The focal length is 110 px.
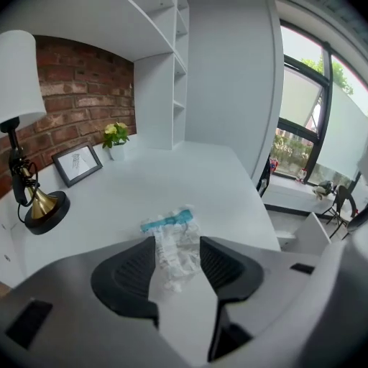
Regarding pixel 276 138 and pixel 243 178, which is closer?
pixel 243 178

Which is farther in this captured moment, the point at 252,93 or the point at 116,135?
the point at 252,93

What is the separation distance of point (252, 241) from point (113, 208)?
0.29 meters

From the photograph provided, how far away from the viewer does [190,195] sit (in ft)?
0.89

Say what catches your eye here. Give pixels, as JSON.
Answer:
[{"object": "wrapper", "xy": [172, 244]}]

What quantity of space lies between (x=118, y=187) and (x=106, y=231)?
140mm

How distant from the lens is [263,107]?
76.6cm

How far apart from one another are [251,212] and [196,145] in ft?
2.01

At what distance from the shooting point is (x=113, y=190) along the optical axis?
261mm

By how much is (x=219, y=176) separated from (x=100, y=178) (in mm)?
400

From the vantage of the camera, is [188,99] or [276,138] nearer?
[188,99]

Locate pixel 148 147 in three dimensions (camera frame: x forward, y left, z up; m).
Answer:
(0.616, 0.209, 0.220)

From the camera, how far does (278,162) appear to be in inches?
48.64

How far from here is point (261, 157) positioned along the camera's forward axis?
3.315 ft

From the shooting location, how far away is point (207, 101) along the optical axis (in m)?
0.85

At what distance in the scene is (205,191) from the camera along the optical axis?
0.29 metres

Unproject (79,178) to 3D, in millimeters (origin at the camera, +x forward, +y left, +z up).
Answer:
(276, 346, 18)

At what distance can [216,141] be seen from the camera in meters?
1.04
